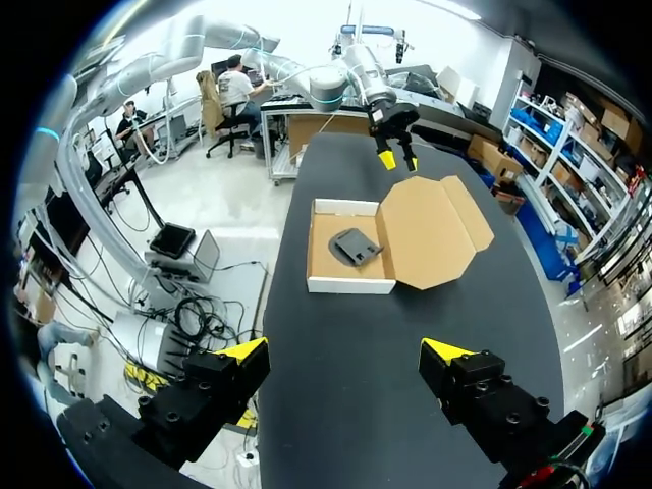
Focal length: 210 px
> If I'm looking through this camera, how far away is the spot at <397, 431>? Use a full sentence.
The camera is separated from the spot at <397, 431> by 23.6 cm.
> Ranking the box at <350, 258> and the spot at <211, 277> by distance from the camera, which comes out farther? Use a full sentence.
Between the box at <350, 258> and the spot at <211, 277>, the greater distance from the camera belongs to the spot at <211, 277>.
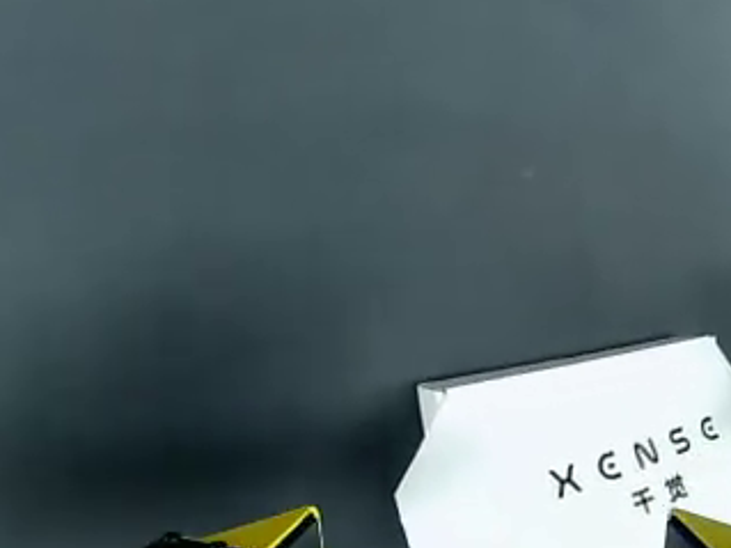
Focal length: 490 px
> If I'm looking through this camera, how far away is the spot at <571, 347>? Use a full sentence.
The camera is separated from the spot at <571, 347> by 28.4 cm.
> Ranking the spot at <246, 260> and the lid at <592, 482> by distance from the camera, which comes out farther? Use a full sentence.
Between the spot at <246, 260> and the lid at <592, 482>, the greater distance from the camera belongs to the spot at <246, 260>.
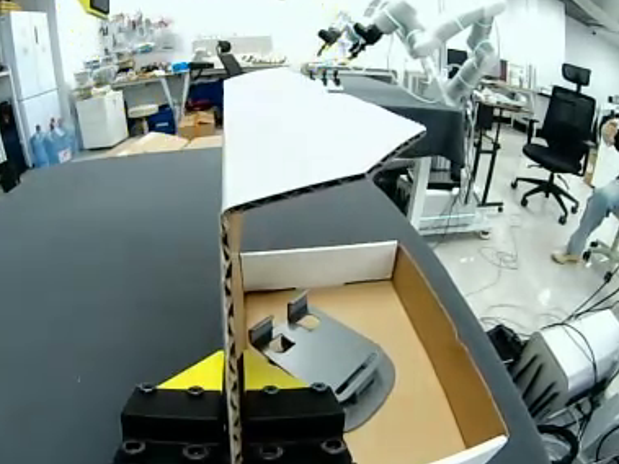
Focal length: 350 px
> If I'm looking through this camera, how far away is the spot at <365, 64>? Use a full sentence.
The camera is separated from the spot at <365, 64> by 426.9 cm.
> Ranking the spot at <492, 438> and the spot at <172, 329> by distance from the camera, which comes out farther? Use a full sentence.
Between the spot at <492, 438> and the spot at <172, 329>, the greater distance from the camera belongs to the spot at <172, 329>.
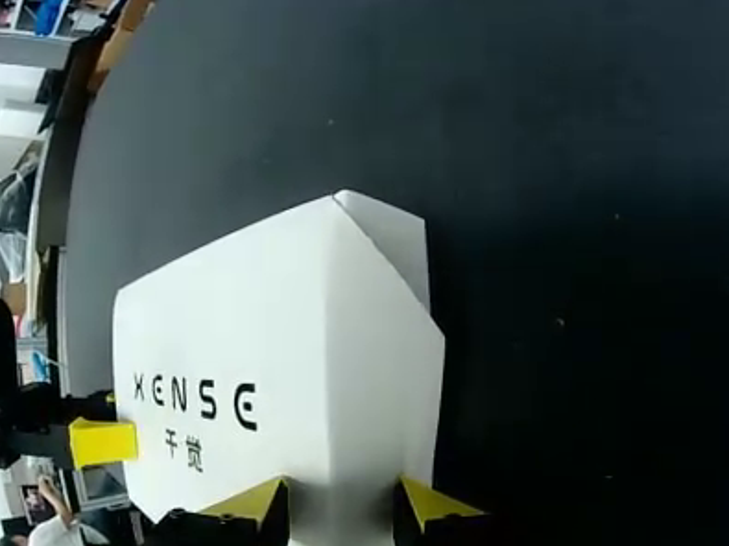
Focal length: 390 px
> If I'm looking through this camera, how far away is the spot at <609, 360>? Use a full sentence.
The camera is separated from the spot at <609, 360> by 9.1 cm.
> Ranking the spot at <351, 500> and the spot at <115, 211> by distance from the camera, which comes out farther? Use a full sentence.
Between the spot at <351, 500> and the spot at <115, 211>, the greater distance from the camera belongs to the spot at <115, 211>.
